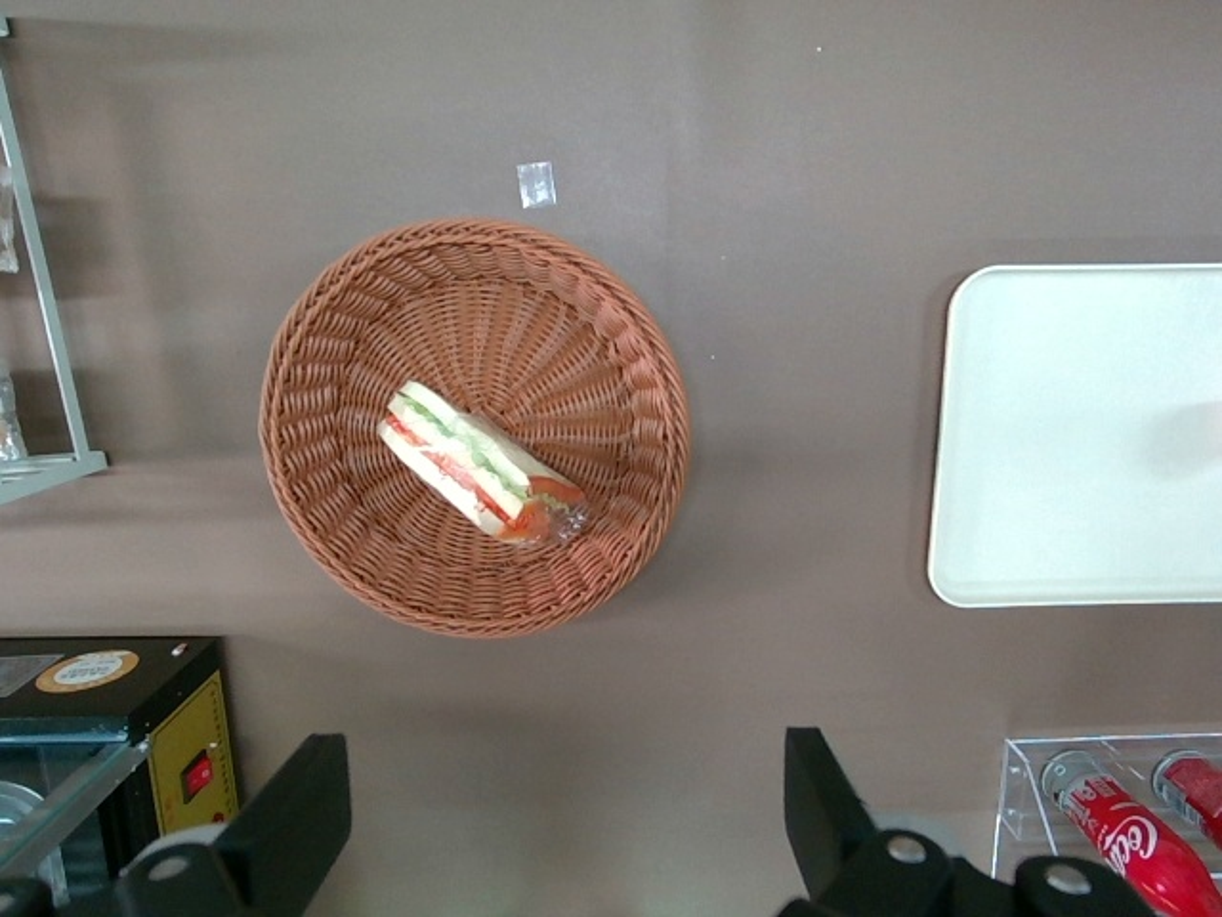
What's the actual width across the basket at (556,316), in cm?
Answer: 29.6 centimeters
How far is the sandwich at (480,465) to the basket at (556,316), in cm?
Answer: 13.4 centimeters
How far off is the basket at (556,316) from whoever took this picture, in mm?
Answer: 535 millimeters
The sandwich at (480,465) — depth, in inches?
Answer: 18.4 inches
